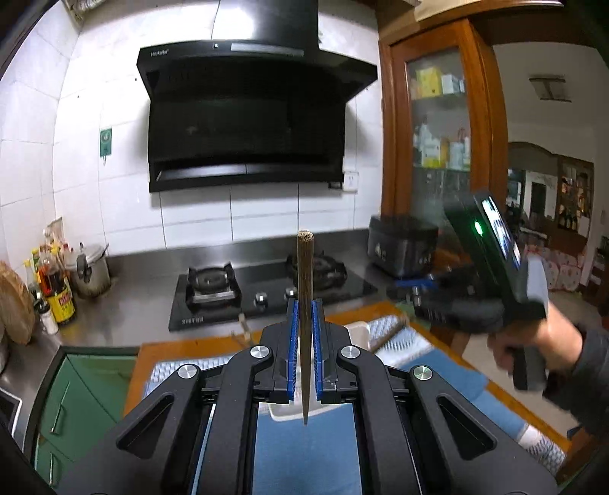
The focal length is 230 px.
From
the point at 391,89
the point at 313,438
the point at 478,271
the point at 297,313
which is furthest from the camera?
the point at 391,89

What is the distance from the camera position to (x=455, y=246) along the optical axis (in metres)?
0.950

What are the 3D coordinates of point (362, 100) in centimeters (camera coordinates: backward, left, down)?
(-110.1, -30.6, -81.1)

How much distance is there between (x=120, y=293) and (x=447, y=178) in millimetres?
1558

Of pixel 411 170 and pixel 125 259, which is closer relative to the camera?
pixel 125 259

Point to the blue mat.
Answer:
[304,457]

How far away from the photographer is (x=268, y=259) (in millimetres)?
1135

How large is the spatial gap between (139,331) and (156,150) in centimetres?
67.8

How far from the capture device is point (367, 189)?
4.172ft

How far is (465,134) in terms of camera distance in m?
0.795

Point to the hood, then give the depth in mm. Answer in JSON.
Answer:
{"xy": [243, 114], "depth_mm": 836}

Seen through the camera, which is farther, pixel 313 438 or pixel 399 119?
pixel 399 119

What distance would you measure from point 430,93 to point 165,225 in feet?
4.750

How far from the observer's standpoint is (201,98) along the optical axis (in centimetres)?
74.4

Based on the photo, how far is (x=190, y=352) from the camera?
0.497 m

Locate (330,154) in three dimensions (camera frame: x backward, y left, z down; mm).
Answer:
(-1042, -110, -429)

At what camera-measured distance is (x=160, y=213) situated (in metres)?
0.896

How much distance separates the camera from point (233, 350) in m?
0.520

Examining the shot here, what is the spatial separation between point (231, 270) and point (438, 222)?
3.259 feet
